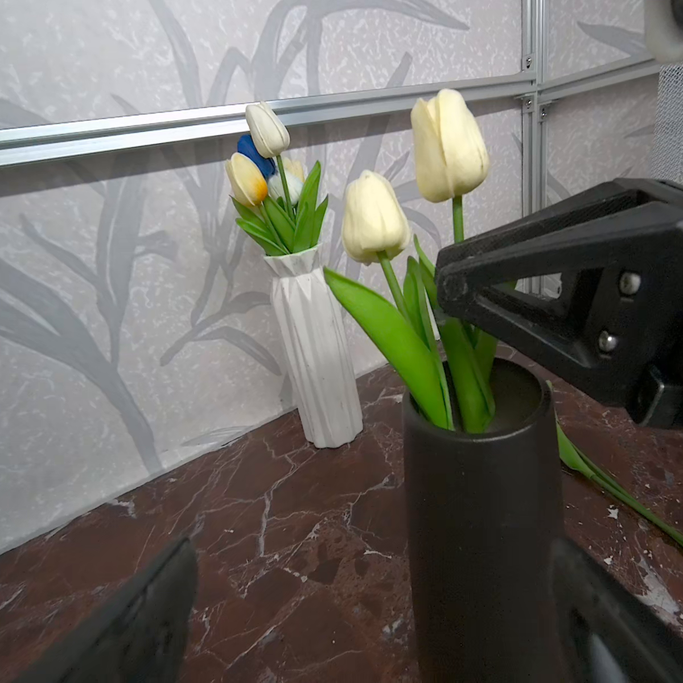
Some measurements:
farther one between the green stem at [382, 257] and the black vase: The green stem
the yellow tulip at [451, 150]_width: 30 millimeters
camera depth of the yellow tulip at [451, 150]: 170 millimeters
